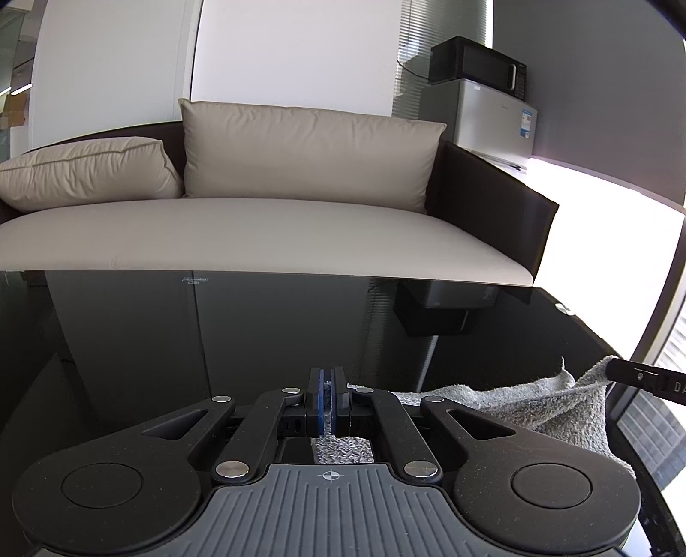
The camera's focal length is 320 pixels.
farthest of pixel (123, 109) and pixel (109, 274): Pixel (123, 109).
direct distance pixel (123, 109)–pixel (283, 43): 801 millimetres.
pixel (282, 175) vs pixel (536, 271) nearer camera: Pixel (536, 271).
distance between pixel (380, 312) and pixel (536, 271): 630 millimetres.
